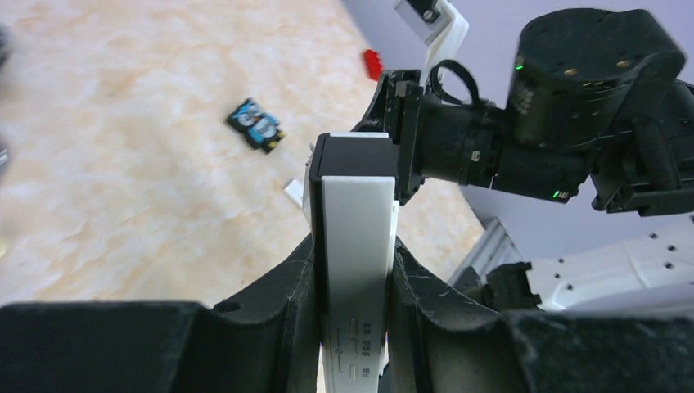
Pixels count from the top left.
Question: Which sits further from the lens, the remote control at (353, 209) or the surface at (30, 48)?
Answer: The surface at (30, 48)

Question: distance from camera to the surface at (523, 133) (metres)?
Answer: 0.204 metres

Question: Which is nearest the camera out of the surface at (29, 117) and the surface at (473, 166)?
Answer: The surface at (473, 166)

Question: I want to know how far the surface at (167, 241) is from the camera. (Unit: metres)
Answer: 0.353 metres

Question: At what distance from the camera does the surface at (673, 139) appear (metres)?
Answer: 0.204 metres

Question: Estimate the distance from the camera to the surface at (549, 223). (Unit: metres)
Answer: 0.762 metres

